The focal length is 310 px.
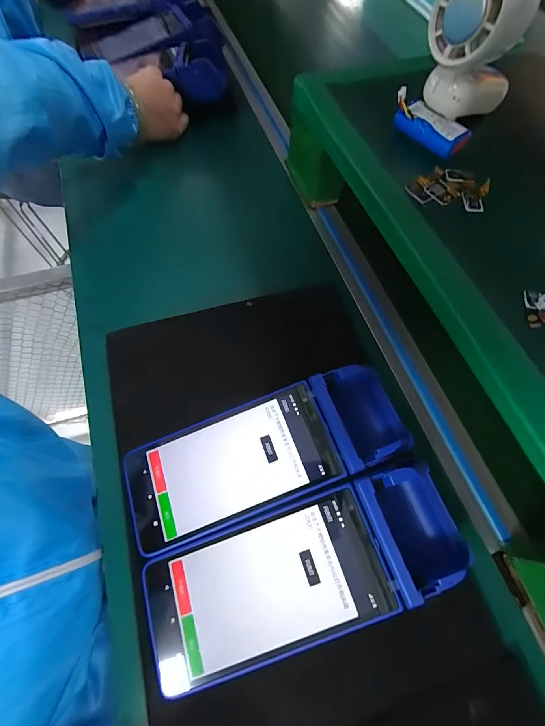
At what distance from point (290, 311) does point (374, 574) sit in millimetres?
252

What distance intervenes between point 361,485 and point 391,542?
3.9 centimetres

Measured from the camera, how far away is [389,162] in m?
0.37

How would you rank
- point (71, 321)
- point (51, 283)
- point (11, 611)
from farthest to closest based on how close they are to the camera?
point (71, 321) → point (51, 283) → point (11, 611)

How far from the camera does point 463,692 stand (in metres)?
0.21

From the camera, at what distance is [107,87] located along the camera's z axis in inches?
13.39

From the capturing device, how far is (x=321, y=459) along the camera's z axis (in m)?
0.23

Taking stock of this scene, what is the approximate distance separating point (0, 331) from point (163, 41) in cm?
50.4

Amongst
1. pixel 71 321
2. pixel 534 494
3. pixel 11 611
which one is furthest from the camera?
pixel 71 321

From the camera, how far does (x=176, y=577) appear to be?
0.713 feet

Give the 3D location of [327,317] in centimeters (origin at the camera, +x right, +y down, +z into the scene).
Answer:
(6.4, -5.2, 36.1)

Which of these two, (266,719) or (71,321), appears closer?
(266,719)

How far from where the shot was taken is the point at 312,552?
212 millimetres

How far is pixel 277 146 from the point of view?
52.1 cm

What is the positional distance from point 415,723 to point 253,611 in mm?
130

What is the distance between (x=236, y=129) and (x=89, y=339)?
385 millimetres

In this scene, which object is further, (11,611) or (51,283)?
(51,283)

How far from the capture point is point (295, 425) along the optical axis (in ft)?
0.80

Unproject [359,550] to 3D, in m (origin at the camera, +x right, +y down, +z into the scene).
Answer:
(0.059, 0.127, 0.209)

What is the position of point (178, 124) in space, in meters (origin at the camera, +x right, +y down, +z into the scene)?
(-0.132, -0.335, 0.436)

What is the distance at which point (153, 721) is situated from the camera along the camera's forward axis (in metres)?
0.21

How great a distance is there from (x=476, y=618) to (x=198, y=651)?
0.20 meters
